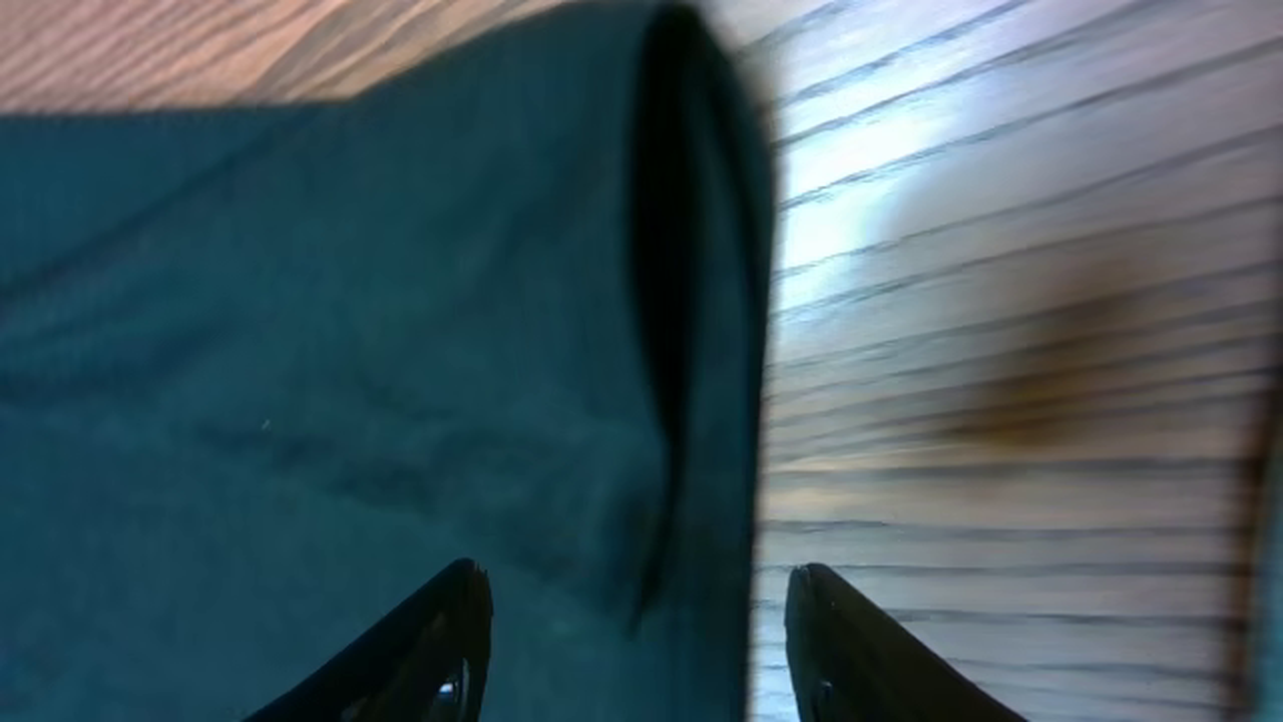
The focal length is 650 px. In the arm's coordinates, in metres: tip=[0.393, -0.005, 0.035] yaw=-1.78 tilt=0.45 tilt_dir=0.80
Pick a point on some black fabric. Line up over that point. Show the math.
Black fabric: pixel (385, 309)
Going straight down, the gripper lands at: (715, 489)
Gap right in the image ≈ -0.086 m
Gap up in the image ≈ 0.033 m
Image right, in the arm's axes = (cos(yaw), sin(yaw)) = (cos(-1.78), sin(-1.78)) = (-0.208, -0.978)
Image up, in the arm's axes = (-sin(yaw), cos(yaw)) = (0.978, -0.208)
Move = gap right * image right + gap up * image up = -0.086 * (-0.208, -0.978) + 0.033 * (0.978, -0.208) = (0.050, 0.077) m
New position = tip + move = (0.393, -0.005) + (0.050, 0.077) = (0.443, 0.072) m
Distance to move = sqrt(0.050^2 + 0.077^2) = 0.092 m
Already lined up (within 0.02 m)? 0.092 >= 0.02, so no
